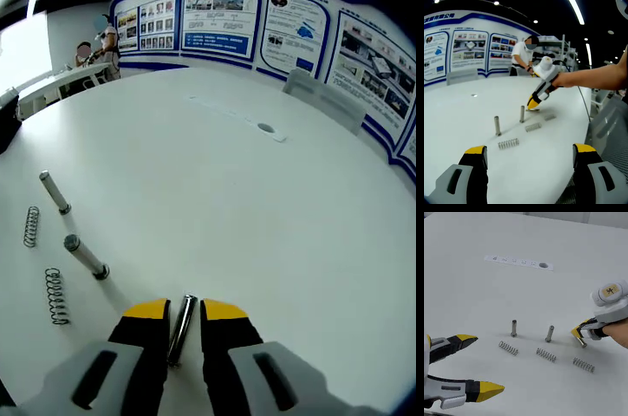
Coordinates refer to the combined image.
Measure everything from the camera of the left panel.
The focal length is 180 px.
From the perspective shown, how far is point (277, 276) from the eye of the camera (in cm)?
15.9

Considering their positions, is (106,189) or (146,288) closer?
(146,288)

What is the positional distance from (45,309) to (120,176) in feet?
0.59

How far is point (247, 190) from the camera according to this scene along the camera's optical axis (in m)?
0.23

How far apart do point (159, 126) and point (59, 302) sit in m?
0.31

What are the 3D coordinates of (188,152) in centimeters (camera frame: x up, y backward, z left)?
(8.2, -25.8, 2.7)

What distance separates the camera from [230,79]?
27.06 inches

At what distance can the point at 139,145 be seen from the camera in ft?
0.84

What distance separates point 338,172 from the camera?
1.012 ft

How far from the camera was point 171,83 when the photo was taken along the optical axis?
0.52 metres

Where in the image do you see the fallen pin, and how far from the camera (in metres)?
(182,325), 0.115 metres

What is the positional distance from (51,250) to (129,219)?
95 mm

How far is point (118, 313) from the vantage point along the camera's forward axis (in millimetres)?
117

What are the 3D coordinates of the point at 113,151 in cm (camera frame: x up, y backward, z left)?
(8.9, -24.2, 14.2)

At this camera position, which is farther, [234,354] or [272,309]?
[272,309]

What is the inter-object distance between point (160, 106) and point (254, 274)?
38.9 cm

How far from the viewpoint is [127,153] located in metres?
0.24

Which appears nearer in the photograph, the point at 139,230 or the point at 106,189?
the point at 139,230
